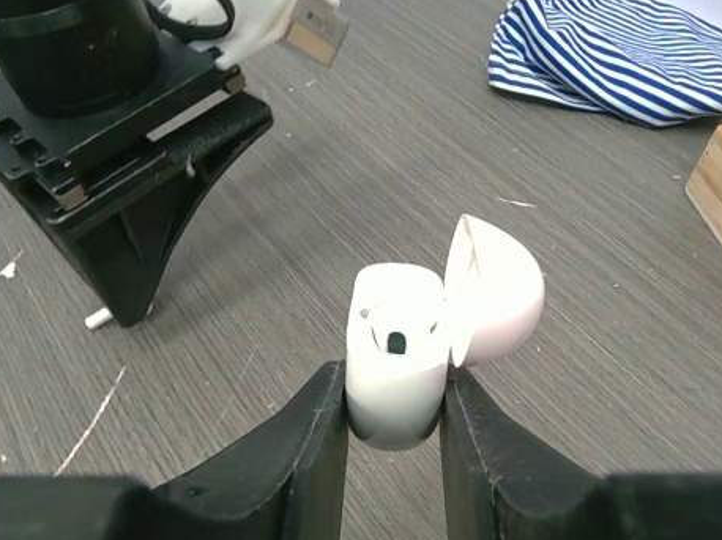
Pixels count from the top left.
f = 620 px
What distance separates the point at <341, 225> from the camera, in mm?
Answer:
369 millimeters
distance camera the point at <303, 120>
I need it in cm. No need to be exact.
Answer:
44 centimeters
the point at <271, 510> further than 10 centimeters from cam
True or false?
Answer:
false
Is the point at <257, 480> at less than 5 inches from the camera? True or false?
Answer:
true
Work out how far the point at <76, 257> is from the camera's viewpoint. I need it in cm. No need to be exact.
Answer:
25 centimeters
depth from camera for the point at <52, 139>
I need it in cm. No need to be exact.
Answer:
23 centimeters
